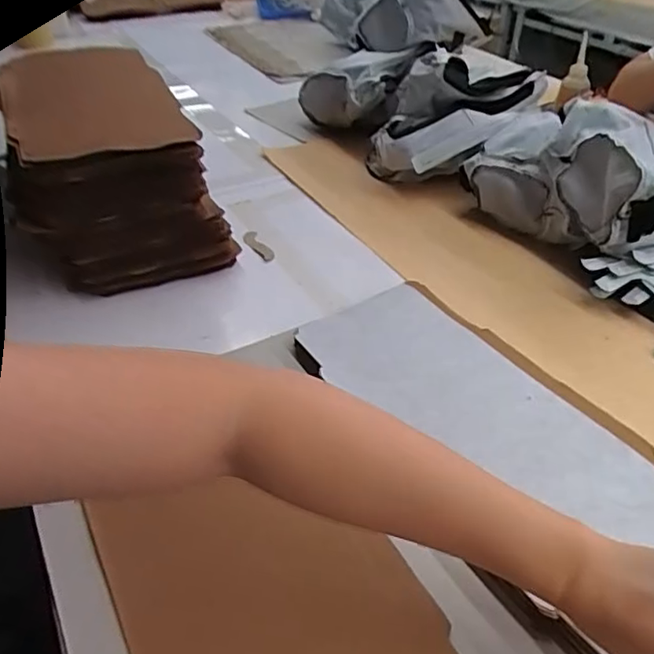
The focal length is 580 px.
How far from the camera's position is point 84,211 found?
60.2 cm

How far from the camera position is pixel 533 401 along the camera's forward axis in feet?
1.749

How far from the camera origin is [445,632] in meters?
0.390

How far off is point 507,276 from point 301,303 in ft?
0.873

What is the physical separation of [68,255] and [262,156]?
43.3 cm

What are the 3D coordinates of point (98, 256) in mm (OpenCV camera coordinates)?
(-249, -77, 636)

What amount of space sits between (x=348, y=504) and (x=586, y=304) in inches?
18.16

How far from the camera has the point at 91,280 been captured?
64.7cm

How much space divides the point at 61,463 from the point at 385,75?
0.835m

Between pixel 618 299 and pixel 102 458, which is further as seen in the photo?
pixel 618 299

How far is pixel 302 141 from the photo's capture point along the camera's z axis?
3.338 ft

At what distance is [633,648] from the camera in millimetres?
305

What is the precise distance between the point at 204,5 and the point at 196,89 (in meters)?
0.518

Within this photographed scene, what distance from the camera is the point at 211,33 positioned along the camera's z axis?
1402 mm

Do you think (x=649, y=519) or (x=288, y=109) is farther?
(x=288, y=109)

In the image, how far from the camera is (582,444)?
496 millimetres

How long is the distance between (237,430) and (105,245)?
39.2 centimetres

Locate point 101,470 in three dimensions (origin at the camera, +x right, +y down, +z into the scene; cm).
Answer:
(-11.2, 7.1, 28.9)

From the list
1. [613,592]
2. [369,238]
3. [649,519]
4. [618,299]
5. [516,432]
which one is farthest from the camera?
[369,238]

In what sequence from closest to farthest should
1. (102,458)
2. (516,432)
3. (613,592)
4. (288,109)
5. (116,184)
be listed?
(102,458)
(613,592)
(516,432)
(116,184)
(288,109)

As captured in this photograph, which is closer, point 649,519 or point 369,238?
point 649,519

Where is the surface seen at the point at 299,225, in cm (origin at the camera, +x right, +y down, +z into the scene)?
(-3.9, -14.2, 80.7)

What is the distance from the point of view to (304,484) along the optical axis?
34.2 centimetres
